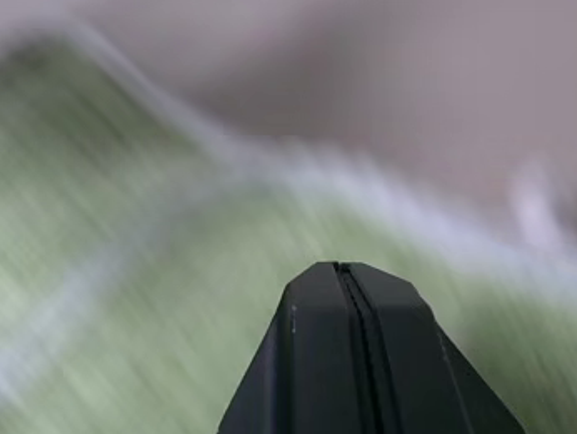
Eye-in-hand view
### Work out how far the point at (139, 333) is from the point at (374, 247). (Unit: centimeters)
About 5.4 cm, straight-line.

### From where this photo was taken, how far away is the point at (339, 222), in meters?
Maybe 0.151 m.

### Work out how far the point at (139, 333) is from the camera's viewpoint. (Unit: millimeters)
I'd say 142 mm.

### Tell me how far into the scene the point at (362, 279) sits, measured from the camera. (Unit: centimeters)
The depth is 8.5 cm.

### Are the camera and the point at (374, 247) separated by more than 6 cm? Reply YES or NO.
YES

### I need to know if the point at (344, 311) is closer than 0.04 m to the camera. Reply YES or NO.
NO

